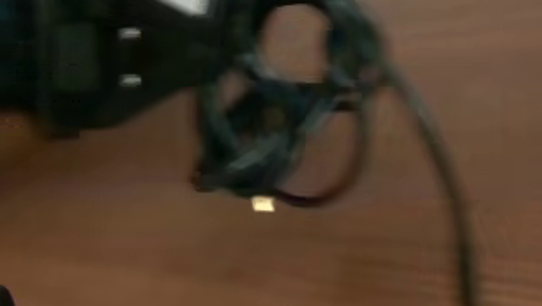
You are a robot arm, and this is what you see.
[request] Distance between the surface at 431,89 and the surface at 196,68 please
Tell me briefly.
[reply] My estimate is 34.3 cm.
[request] Please tell me the depth of the surface at 136,236 as seen from the camera. Tell me briefly.
[reply] 60.4 cm, roughly.
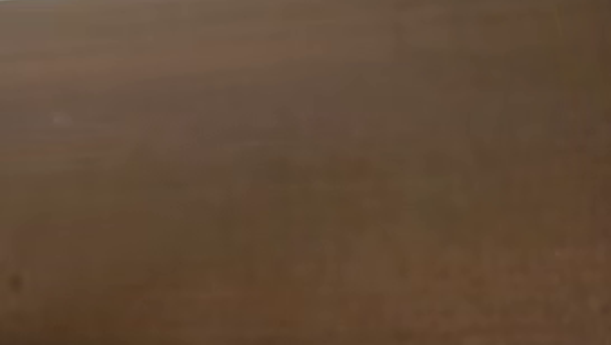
[request] Distance between the surface at 160,301 and the surface at 500,77 please
Tell me briefly.
[reply] My estimate is 25.7 cm.
[request] Please tell me the depth of the surface at 605,269 as seen from the camera. Tell me briefly.
[reply] 33.2 cm, roughly.
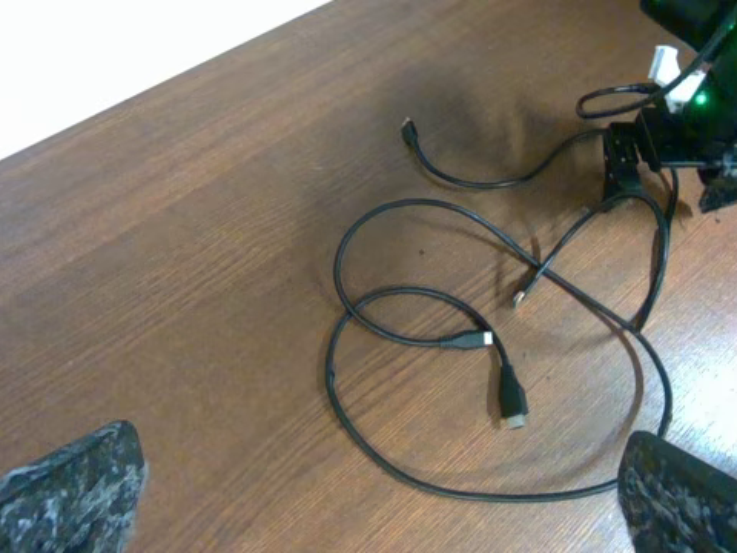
[request] Distance between the surface at 539,129 and the surface at 716,444 please
Tell me briefly.
[reply] My estimate is 34.9 cm.
[request] Please tell me the depth of the surface at 716,444 as seen from the camera. Tell me briefly.
[reply] 39.2 cm, roughly.
